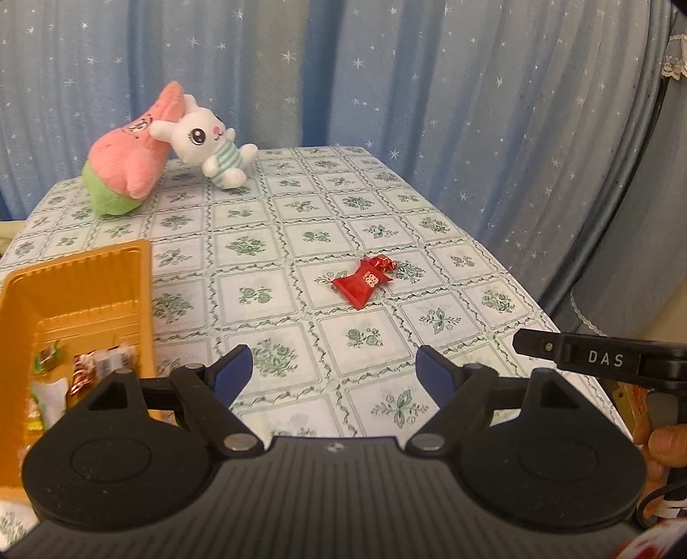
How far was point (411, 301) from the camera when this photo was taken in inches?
15.06

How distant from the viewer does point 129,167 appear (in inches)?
15.14

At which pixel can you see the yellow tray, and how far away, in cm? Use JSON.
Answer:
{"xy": [86, 292], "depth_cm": 29.3}

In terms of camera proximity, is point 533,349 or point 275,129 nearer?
point 533,349

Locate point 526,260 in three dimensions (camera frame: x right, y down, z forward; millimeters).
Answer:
(792, -47, 1155)

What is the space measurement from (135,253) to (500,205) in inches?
44.37

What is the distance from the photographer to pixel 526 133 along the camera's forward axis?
0.844m

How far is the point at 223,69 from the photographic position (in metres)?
0.644

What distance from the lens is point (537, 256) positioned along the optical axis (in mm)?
1117

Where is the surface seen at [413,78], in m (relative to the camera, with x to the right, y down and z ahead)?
(0.211, -0.520, 0.730)

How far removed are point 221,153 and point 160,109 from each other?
0.139 m

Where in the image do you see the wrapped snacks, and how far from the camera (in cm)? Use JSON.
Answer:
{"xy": [92, 365], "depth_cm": 23.7}

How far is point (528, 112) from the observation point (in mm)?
779

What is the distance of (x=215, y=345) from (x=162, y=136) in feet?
1.154

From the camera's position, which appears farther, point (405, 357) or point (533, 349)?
point (405, 357)

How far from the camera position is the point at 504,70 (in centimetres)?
64.0

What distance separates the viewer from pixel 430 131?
81.1 cm

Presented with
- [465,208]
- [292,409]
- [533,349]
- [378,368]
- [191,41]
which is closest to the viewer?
[533,349]

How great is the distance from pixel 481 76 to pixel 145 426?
948mm
